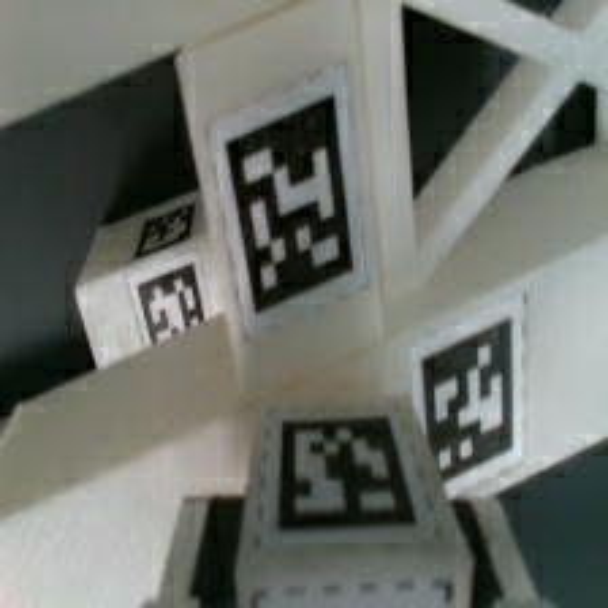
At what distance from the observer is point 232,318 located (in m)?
0.082

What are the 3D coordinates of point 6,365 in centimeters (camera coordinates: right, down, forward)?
(-12.6, 1.5, 17.9)

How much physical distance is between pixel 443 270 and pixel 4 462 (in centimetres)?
10.0

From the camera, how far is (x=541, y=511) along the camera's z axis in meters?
0.231

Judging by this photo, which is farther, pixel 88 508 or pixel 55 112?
pixel 55 112

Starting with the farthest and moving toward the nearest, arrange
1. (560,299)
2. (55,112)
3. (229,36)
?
(55,112) > (560,299) > (229,36)

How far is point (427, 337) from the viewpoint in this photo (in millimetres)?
89

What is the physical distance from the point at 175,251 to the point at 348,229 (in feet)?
0.281

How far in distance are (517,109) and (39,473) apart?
0.357 feet

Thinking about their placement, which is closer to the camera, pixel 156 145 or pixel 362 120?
pixel 362 120

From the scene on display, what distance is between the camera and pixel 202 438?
0.284 ft

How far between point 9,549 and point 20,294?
0.355ft

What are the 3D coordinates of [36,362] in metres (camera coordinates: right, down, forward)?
(-0.114, 0.015, 0.181)

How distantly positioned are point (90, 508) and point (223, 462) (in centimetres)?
2.7

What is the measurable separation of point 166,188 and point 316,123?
0.366ft

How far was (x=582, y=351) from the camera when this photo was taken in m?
0.096

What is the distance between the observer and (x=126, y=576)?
0.296 feet

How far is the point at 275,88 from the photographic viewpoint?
75mm

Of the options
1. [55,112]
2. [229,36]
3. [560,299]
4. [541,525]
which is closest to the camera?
[229,36]

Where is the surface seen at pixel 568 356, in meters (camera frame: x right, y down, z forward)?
(0.058, 0.007, 0.096)

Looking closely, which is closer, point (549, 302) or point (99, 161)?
point (549, 302)

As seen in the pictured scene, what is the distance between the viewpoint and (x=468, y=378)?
93 mm

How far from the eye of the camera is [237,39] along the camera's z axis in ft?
0.237
